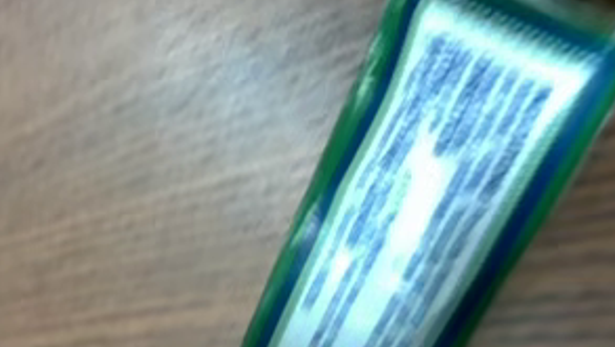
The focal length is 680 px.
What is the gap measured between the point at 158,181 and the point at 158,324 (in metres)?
0.032

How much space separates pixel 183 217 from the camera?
0.448 feet

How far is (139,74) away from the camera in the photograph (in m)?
0.136

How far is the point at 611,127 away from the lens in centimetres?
9.4

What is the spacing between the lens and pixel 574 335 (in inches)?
3.96

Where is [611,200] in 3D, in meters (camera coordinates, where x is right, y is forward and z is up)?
(0.042, 0.095, -0.004)

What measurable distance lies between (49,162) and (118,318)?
39 mm

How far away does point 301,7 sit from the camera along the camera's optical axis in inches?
4.53

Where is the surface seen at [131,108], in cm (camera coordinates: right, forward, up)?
(-3.6, 13.9, 1.3)

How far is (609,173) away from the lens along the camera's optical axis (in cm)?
9.5

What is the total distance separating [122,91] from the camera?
13.9 cm

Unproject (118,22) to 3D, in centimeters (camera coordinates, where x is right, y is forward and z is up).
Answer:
(-3.8, 13.7, 3.1)

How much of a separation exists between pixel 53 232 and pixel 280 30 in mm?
79

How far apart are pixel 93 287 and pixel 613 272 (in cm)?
11.0

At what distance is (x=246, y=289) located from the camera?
5.17 inches

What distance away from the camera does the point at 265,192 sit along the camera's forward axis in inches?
4.93
